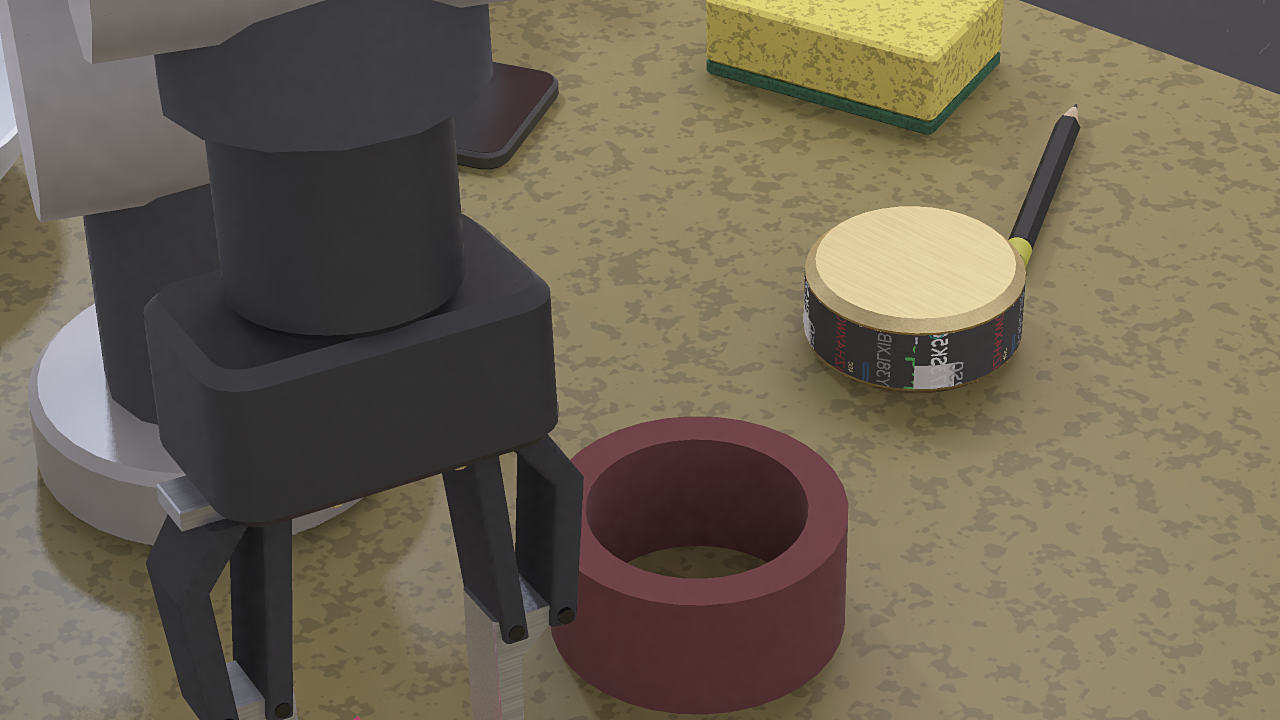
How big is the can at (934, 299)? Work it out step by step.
True size ≈ 8.3 cm
Endpoints: (804, 299), (1023, 299)
Apparent size = 1023 - 804 = 219 px
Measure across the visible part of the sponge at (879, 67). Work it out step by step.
True size ≈ 12.6 cm
Endpoints: (707, 67), (994, 67)
Apparent size = 994 - 707 = 287 px
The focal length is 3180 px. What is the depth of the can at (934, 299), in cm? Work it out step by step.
Distance = focal length × true size / apparent size = 3180 × 8.3 / 219 = 120.5 cm
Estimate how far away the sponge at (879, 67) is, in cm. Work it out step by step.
Distance = focal length × true size / apparent size = 3180 × 12.6 / 287 = 139.6 cm
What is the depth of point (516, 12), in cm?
145.7
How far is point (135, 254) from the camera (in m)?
1.105
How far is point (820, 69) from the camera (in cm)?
137.6
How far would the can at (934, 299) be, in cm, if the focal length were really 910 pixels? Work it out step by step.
Distance = focal length × true size / apparent size = 910 × 8.3 / 219 = 34.5 cm
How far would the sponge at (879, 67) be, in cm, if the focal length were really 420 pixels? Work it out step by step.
Distance = focal length × true size / apparent size = 420 × 12.6 / 287 = 18.4 cm
